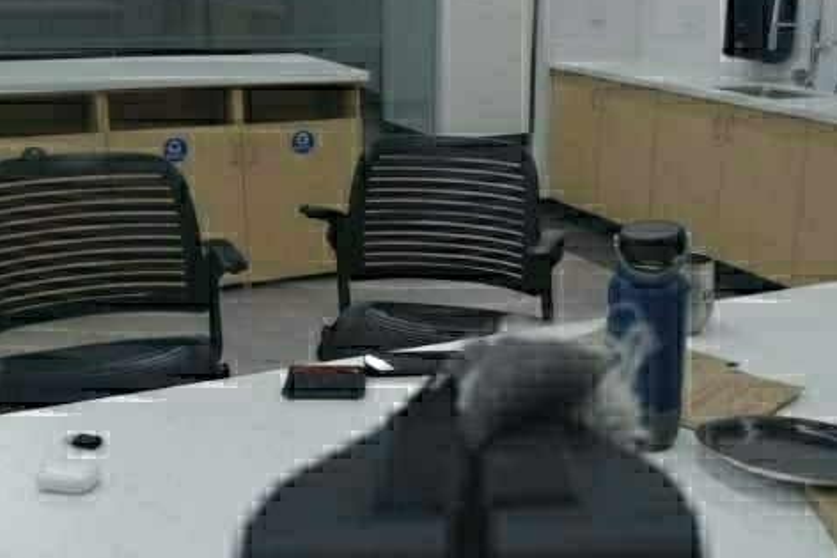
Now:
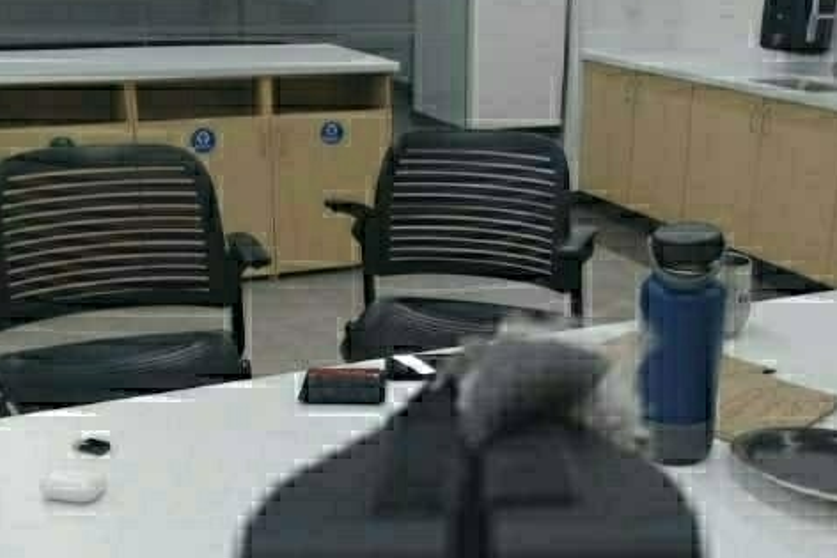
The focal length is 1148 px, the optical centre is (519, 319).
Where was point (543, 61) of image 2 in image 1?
[511, 69]
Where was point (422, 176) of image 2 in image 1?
[394, 182]
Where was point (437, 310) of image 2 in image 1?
[409, 313]
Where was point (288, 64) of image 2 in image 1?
[258, 74]
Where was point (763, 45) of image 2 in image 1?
[725, 53]
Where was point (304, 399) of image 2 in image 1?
[288, 395]
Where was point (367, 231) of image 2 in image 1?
[341, 236]
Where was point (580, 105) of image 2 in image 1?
[548, 113]
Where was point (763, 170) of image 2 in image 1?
[728, 176]
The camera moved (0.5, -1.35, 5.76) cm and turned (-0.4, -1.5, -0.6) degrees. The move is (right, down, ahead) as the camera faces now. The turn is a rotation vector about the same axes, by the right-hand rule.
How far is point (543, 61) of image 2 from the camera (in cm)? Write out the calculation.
In image 1: (511, 69)
Lens distortion: small
Corrected for the turn = (511, 69) rotated by (0.4, 1.5, 0.6) degrees = (544, 61)
Shift in x = 544 - 543 = 1 px, too small to triangulate
Depth by eye ~ 563.3 cm
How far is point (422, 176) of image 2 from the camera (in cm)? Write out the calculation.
In image 1: (394, 182)
Lens distortion: small
Corrected for the turn = (394, 182) rotated by (0.4, 1.5, 0.6) degrees = (426, 173)
Shift in x = 426 - 422 = 4 px, too small to triangulate
Depth by eye ~ 233.2 cm
